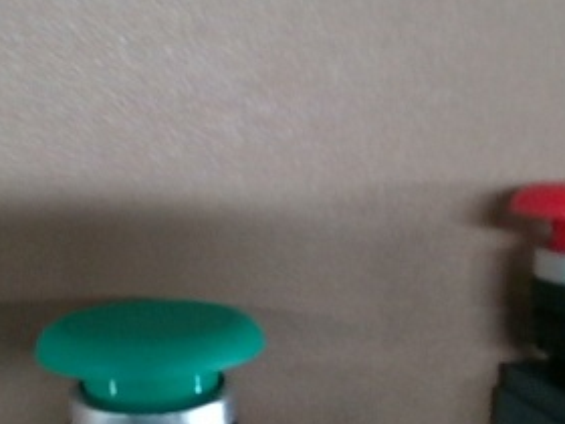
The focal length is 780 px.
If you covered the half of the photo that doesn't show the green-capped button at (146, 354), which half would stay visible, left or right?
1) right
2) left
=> 2
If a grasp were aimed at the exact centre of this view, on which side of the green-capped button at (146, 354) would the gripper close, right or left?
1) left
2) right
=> 2
